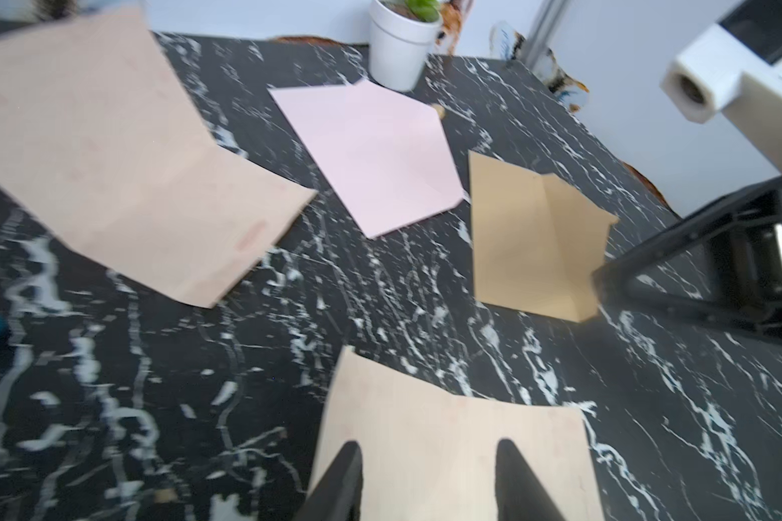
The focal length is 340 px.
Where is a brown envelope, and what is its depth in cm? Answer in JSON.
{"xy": [539, 228], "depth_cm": 39.7}
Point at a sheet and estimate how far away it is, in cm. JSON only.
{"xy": [372, 134], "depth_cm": 39.3}
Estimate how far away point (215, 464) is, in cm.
19.0
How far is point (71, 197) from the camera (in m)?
0.22
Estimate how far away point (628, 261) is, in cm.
17.5
